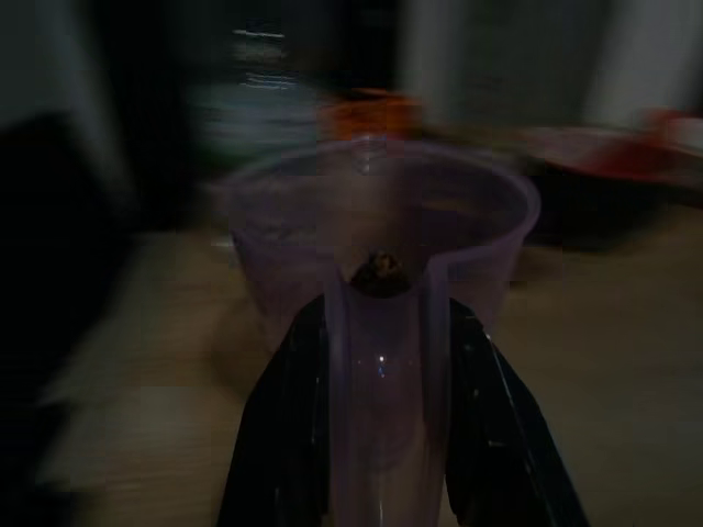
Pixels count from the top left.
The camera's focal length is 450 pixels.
**Which of these is closer to the viewer: pixel [64, 62] or pixel [333, 331]?
a) pixel [64, 62]
b) pixel [333, 331]**
b

**How far off is pixel [333, 331] from pixel [379, 27]?
a) 73 in
b) 32 in
c) 21 in
d) 48 in**
b

**Kindly provide the distance between pixel [503, 368] and pixel [64, 62].
a) 40 in
b) 26 in**
a

